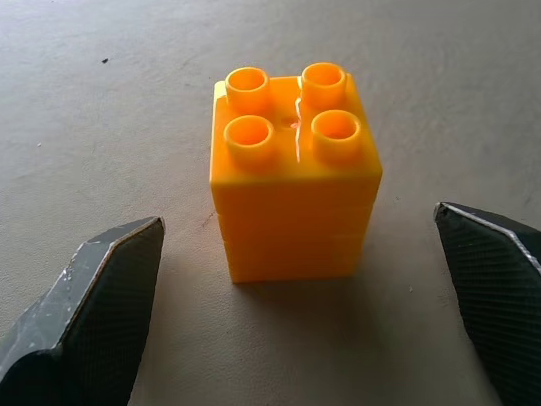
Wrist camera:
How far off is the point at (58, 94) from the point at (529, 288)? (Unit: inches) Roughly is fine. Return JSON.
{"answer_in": 6}
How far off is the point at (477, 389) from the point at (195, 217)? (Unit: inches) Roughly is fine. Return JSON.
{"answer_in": 3}
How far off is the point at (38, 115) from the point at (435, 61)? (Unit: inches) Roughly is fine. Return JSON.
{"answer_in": 6}
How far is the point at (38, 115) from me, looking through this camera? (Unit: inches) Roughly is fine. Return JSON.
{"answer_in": 6}
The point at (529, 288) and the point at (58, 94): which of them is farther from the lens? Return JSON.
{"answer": "point at (58, 94)"}
